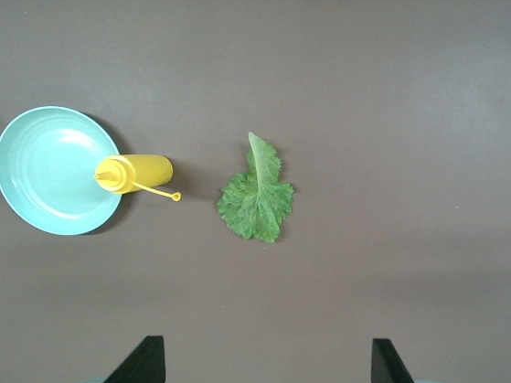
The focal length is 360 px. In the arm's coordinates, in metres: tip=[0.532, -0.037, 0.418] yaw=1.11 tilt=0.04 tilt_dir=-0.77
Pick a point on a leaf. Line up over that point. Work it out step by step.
Leaf: at (254, 203)
Spot straight below the gripper: (288, 214)
Gap right in the image ≈ -0.054 m
Gap up in the image ≈ 0.021 m
Image right, in the arm's axes = (cos(yaw), sin(yaw)) = (cos(1.11), sin(1.11)) = (0.445, 0.896)
Image up, in the arm's axes = (-sin(yaw), cos(yaw)) = (-0.896, 0.445)
Move = gap right · image right + gap up · image up = -0.054 · (0.445, 0.896) + 0.021 · (-0.896, 0.445) = (-0.043, -0.039) m
Goal = tip + move = (0.532, -0.037) + (-0.043, -0.039) = (0.489, -0.076) m
Length of the move = √((-0.043)² + (-0.039)²) = 0.058 m
Lined up before the move (within 0.02 m)? 0.058 ≥ 0.02, so no
